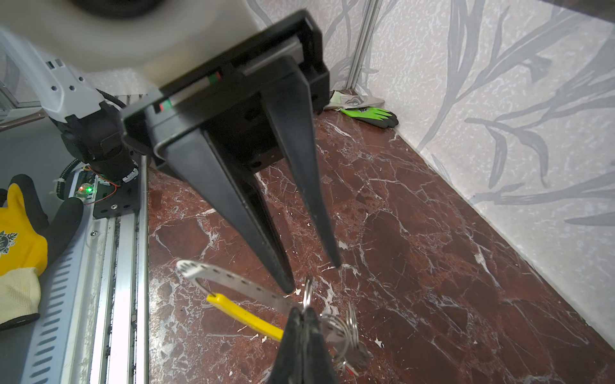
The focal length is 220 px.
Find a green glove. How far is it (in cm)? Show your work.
Pixel: (381, 117)
Edges: (351, 109), (398, 123)
Span in pixels = √((398 - 351)² + (123 - 109)²) = 49 px
Physical span ≈ 15.9 cm
Depth = focal length × physical span / span in pixels = 220 × 15.9 / 49 = 71.4 cm
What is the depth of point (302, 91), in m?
0.09
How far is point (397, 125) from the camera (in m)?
0.74
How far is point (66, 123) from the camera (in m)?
0.31
